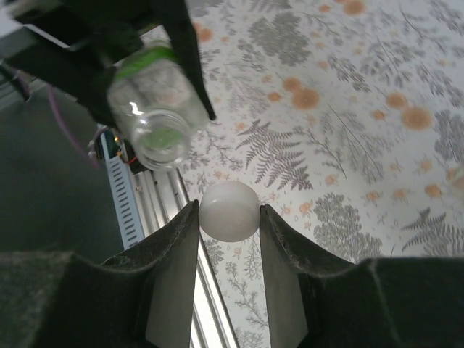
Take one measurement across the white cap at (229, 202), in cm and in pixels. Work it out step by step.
Physical size ≈ 3.3 cm
Edge pixels: (229, 180), (229, 242)
Apparent size = 242 − 180 = 62 px
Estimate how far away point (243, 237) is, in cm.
14.8
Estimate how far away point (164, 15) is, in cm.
16.4
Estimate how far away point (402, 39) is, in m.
0.492
